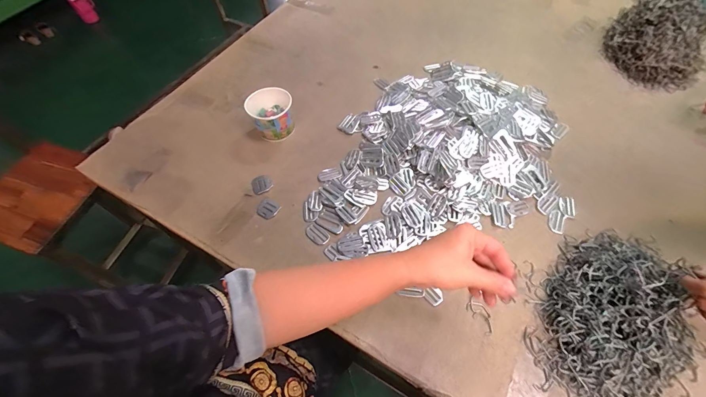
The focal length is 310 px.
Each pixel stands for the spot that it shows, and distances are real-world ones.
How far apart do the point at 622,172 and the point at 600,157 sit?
0.155 ft

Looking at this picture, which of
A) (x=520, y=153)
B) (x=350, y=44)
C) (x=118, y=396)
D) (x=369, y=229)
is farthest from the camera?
(x=350, y=44)

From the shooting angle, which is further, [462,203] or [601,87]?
[601,87]

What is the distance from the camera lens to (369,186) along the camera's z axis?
59.3cm

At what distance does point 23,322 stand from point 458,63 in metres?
0.870

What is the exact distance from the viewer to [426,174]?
0.604 m

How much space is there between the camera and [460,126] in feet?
2.091

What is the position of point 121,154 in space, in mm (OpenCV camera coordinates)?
(-508, -97, 689)

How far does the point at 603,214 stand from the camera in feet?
1.810

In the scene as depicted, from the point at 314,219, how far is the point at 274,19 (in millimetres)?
720

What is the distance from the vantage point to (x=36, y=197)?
85.8 centimetres

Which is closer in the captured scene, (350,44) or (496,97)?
(496,97)

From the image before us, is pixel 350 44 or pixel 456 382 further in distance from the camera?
pixel 350 44

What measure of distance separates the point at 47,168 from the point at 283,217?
82.7 cm

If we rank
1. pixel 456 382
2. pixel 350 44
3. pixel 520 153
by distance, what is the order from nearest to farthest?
pixel 456 382 → pixel 520 153 → pixel 350 44

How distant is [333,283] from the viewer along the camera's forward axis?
33.7cm

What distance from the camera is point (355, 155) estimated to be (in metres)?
0.641

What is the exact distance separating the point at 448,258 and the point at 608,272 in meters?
0.294

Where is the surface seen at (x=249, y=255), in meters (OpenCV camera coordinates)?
(-0.177, 0.098, 0.537)

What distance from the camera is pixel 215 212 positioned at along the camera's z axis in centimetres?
59.6

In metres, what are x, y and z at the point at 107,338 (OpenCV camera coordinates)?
(-0.170, 0.097, 0.217)

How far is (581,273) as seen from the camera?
18.14 inches

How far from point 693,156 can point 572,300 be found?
0.454m
